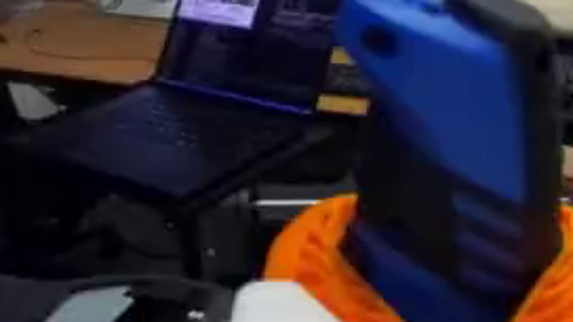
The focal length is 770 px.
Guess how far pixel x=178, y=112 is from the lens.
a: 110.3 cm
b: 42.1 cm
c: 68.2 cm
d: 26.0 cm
a
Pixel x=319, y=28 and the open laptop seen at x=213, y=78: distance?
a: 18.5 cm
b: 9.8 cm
a
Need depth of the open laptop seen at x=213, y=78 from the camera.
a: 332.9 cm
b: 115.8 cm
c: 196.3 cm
b
